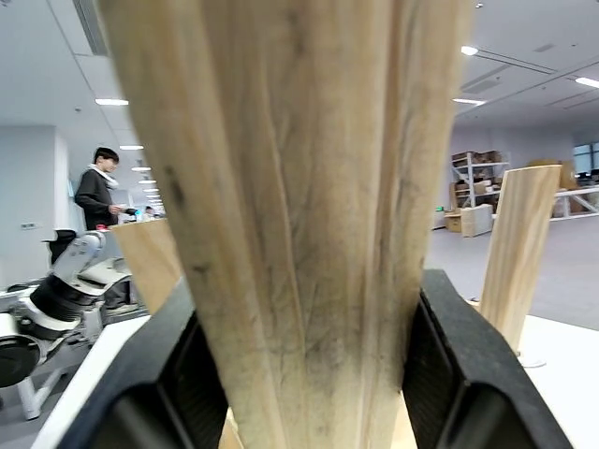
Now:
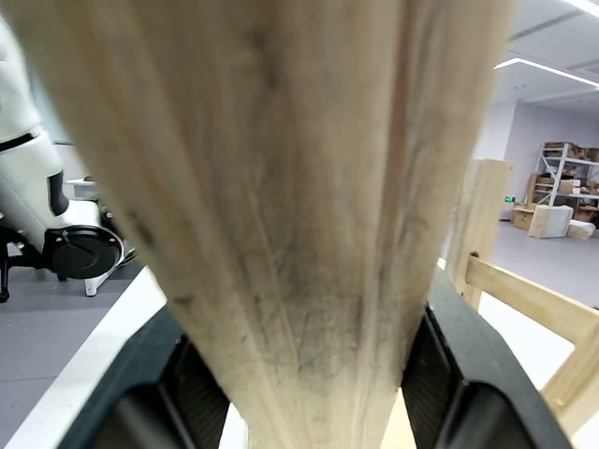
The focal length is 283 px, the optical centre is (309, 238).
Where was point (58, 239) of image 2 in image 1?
out of view
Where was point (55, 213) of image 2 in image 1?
out of view
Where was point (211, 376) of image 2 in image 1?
on the gripper
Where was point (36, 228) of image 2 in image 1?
out of view
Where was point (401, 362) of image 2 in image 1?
on the gripper
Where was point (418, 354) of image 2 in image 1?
on the gripper
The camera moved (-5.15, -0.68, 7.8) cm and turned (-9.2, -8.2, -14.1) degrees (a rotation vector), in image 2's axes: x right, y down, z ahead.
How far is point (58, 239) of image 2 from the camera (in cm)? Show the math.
Match in image 1: out of view, so can't triangulate
Depth by eye ≈ 34.4 cm
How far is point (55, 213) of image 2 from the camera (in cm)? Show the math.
Match in image 1: out of view, so can't triangulate
Depth by eye ≈ 34.0 cm
